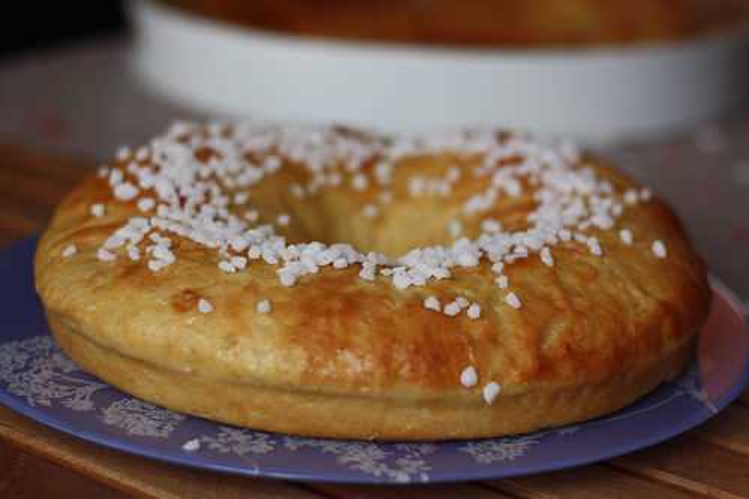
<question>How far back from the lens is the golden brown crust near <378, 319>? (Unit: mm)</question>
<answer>About 625 mm</answer>
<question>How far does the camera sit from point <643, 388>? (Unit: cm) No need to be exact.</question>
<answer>About 66 cm</answer>
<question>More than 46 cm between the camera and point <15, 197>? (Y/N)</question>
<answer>Y</answer>
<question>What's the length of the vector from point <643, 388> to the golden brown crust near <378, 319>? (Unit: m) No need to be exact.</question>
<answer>About 0.11 m</answer>
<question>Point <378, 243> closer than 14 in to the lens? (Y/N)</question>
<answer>N</answer>
